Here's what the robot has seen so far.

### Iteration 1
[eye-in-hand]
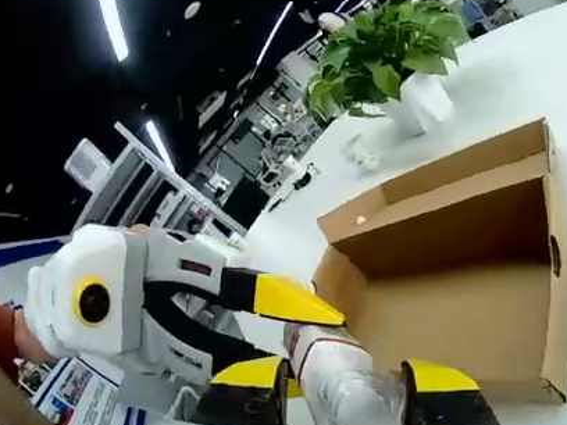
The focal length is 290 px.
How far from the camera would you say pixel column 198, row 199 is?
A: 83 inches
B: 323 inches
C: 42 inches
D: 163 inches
A: 83 inches

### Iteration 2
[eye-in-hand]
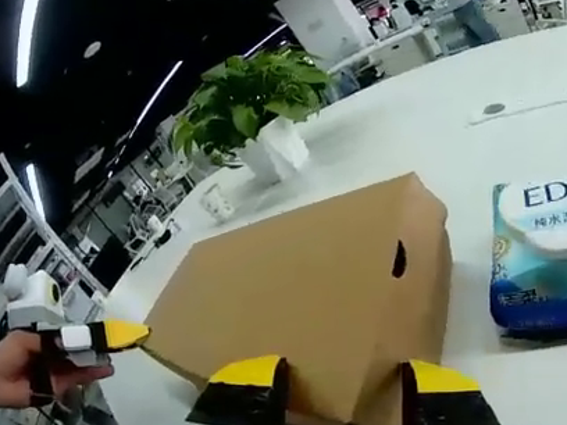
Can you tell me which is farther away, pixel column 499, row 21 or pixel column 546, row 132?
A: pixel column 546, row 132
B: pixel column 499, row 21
B: pixel column 499, row 21
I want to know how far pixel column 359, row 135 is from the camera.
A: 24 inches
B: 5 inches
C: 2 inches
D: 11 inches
A: 24 inches
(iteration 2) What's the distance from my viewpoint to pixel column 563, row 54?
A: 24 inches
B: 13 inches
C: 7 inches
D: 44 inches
B: 13 inches
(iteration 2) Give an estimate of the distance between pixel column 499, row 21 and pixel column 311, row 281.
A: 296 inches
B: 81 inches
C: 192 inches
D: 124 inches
D: 124 inches
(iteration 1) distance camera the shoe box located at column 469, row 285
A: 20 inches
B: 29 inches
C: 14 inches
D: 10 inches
D: 10 inches
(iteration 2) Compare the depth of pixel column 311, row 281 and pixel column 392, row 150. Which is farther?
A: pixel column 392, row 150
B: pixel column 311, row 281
A: pixel column 392, row 150
